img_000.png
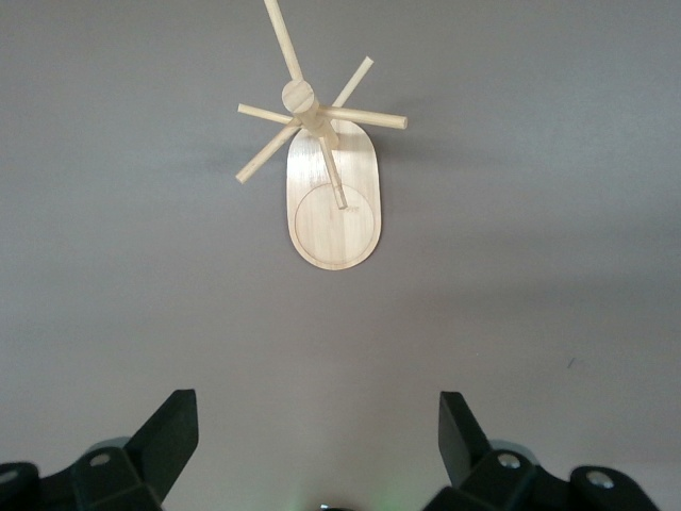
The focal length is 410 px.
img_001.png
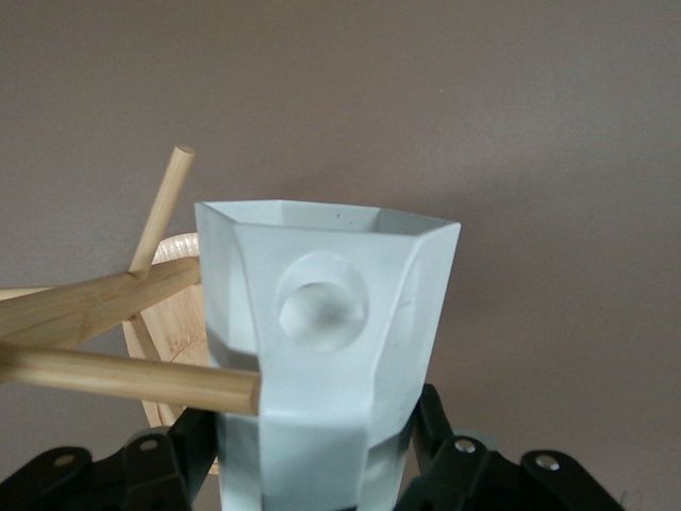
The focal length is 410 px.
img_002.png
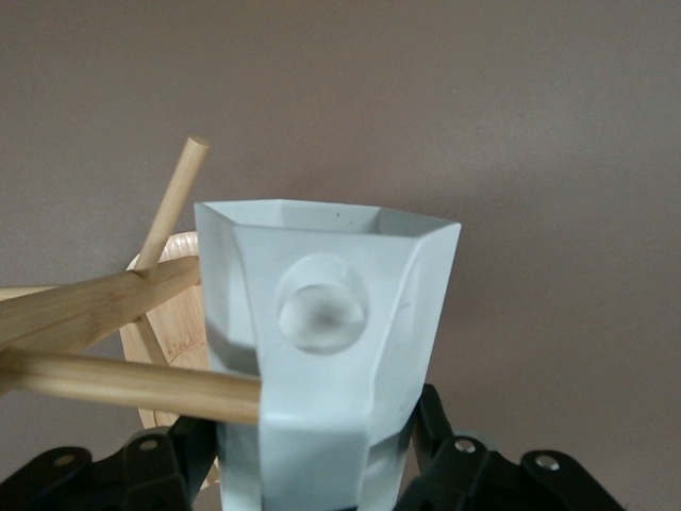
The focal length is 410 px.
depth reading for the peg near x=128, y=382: 4 inches
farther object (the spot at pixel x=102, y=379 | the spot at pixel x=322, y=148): the spot at pixel x=322, y=148
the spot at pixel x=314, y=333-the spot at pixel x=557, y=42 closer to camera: the spot at pixel x=314, y=333
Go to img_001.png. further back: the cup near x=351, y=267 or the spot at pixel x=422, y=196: the spot at pixel x=422, y=196
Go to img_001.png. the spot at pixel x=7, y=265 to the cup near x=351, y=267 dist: 15 inches
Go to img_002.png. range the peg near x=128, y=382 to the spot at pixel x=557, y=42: 17 inches
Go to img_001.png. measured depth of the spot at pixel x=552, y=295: 16 inches
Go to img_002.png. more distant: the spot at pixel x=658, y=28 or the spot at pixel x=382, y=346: the spot at pixel x=658, y=28
